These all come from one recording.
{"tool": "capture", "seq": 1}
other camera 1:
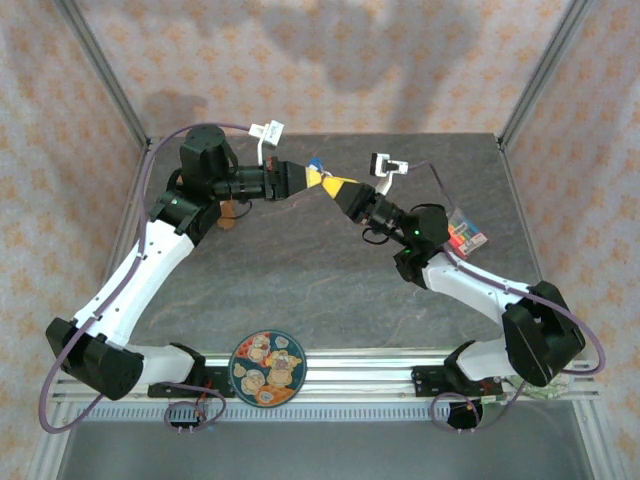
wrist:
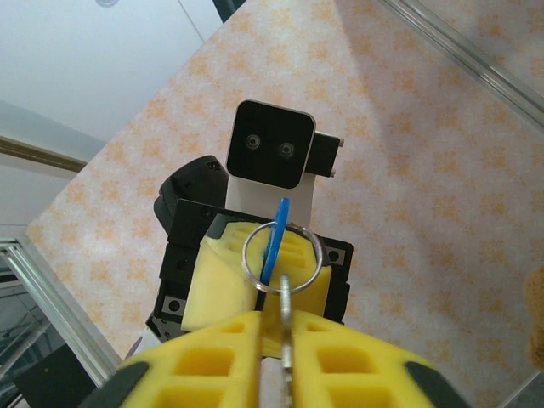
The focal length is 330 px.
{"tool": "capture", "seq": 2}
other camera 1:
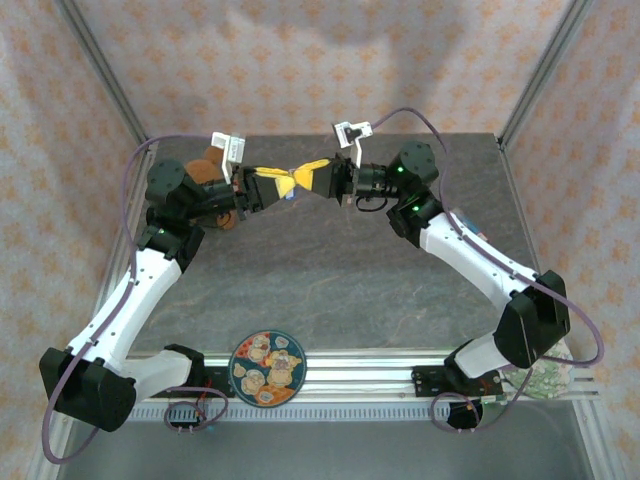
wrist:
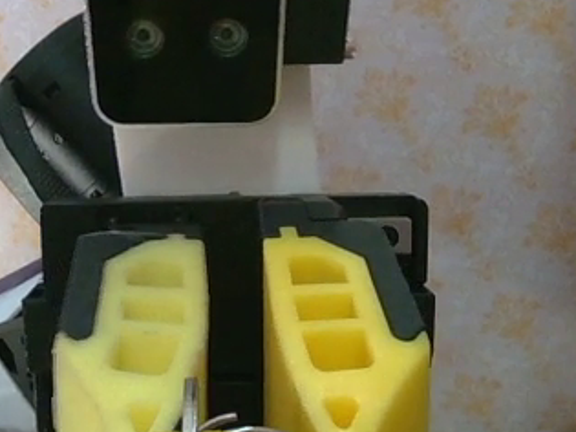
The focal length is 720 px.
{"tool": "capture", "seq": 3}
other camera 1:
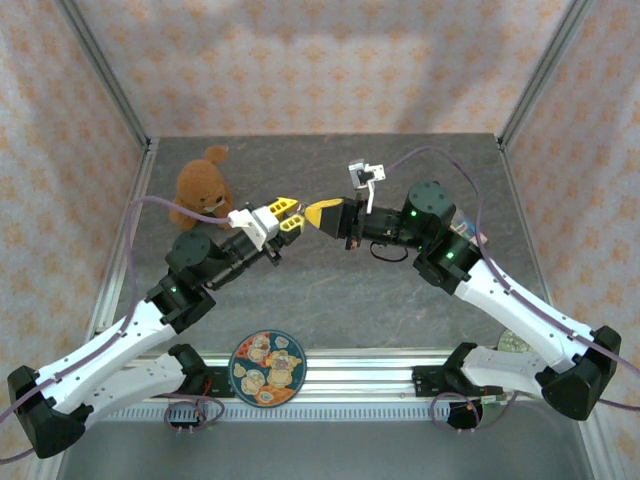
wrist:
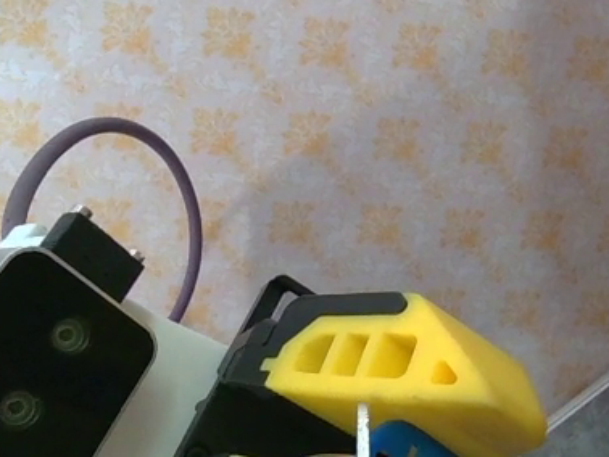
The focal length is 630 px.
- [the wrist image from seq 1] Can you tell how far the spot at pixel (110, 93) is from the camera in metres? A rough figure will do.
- 1.59 m
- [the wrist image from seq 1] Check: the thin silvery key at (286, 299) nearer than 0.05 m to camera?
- No
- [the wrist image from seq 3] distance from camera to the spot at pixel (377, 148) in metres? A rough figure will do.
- 0.67 m
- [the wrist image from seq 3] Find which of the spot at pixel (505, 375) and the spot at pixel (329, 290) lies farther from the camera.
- The spot at pixel (329, 290)
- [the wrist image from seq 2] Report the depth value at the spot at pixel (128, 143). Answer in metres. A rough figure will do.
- 0.18 m
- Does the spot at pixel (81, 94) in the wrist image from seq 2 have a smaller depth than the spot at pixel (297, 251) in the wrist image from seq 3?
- Yes
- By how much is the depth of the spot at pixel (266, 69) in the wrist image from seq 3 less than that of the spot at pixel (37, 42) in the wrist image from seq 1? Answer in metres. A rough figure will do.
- 0.52 m
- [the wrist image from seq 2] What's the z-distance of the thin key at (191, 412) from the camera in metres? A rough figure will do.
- 0.09 m
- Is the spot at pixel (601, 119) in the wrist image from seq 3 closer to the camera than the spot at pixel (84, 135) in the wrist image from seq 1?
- Yes
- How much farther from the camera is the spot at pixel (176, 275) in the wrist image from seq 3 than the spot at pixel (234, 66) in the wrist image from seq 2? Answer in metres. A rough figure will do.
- 0.53 m
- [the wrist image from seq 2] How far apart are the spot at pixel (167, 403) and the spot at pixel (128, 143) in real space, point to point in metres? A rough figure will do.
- 0.09 m
